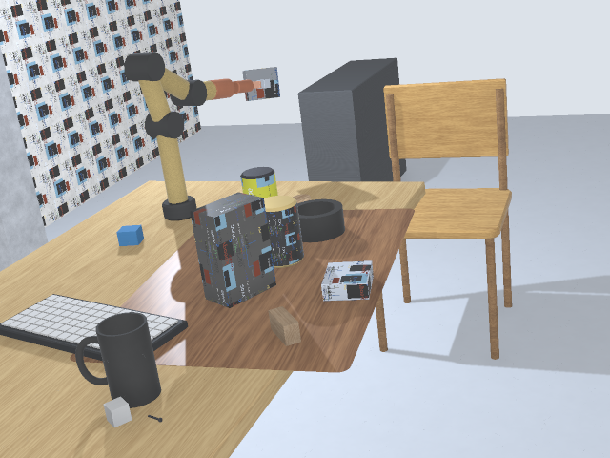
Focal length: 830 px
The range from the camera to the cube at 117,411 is 3 ft.
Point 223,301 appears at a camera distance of 4 ft.
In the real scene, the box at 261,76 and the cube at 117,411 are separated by 4 ft, point to point.
